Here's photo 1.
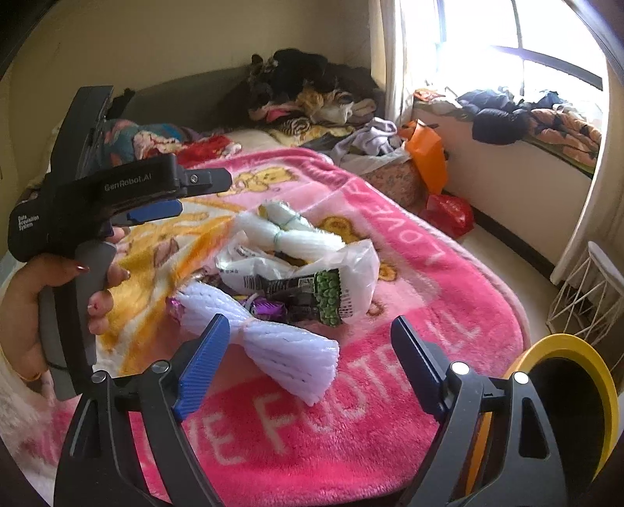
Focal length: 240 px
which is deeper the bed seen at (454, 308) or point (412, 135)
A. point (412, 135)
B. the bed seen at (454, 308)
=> A
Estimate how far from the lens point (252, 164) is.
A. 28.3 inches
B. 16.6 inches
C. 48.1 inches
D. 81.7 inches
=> A
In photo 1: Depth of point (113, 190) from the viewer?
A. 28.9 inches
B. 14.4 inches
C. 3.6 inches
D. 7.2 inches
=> C
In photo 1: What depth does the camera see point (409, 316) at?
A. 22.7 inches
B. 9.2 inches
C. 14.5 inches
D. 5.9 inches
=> B
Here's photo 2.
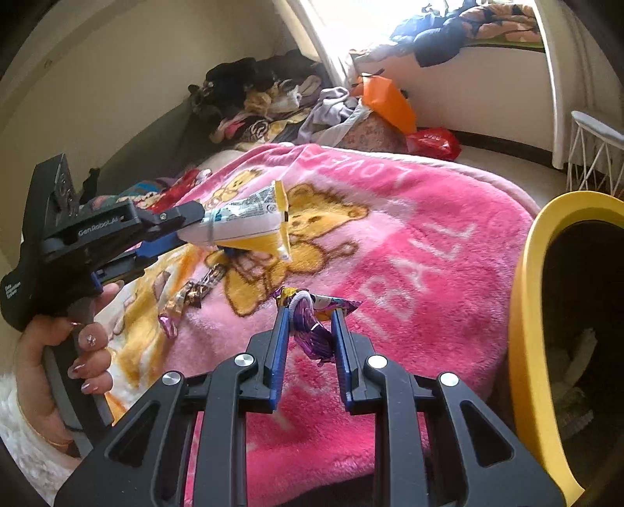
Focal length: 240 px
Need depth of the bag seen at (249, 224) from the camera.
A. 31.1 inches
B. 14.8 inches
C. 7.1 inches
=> C
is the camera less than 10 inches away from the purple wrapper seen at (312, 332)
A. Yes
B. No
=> A
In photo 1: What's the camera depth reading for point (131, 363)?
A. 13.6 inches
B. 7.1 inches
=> B
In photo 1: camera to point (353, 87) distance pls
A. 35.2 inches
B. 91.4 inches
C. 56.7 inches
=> C
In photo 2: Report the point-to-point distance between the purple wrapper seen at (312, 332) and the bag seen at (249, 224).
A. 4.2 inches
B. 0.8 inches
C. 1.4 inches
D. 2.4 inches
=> A
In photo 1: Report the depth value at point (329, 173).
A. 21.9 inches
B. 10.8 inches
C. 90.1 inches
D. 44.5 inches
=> A
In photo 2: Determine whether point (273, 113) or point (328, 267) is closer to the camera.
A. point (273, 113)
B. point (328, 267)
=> B
